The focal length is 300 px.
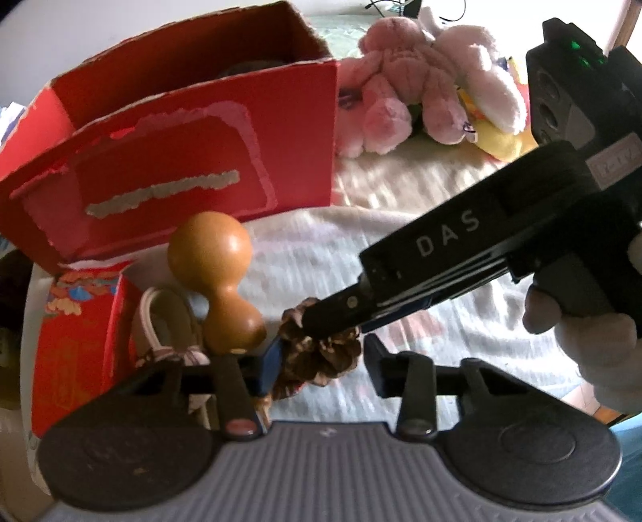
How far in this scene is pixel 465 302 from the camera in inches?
8.48

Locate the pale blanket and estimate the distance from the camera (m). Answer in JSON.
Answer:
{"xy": [441, 321], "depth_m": 0.208}

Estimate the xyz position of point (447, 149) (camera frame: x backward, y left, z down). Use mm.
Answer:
(-295, -130, -129)

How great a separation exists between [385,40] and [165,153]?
0.226 m

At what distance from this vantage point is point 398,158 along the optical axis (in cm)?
28.4

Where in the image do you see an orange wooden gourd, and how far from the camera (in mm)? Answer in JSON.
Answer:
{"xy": [216, 281], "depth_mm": 174}

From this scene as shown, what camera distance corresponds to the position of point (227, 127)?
15.4 centimetres

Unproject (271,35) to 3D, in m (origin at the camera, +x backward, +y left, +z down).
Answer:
(-0.250, 0.064, -0.252)

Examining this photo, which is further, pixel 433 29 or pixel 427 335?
pixel 433 29

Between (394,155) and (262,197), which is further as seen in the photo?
(394,155)

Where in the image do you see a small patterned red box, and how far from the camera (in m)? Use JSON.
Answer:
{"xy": [80, 333], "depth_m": 0.145}

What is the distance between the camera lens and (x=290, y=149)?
0.185m

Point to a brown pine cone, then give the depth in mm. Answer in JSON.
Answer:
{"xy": [321, 357], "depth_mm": 135}

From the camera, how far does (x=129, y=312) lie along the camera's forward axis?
0.172 metres

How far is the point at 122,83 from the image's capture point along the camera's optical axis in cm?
23.1

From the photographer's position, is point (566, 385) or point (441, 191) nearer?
point (566, 385)

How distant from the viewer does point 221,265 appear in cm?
17.4

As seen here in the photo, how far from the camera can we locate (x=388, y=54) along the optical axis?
0.226 m

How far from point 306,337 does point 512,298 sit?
18.5 cm

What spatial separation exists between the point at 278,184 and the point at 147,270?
4.95 inches

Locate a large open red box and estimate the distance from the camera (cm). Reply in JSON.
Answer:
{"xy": [180, 160], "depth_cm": 16.2}

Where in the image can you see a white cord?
(152, 321)

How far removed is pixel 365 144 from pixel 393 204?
6.1 centimetres
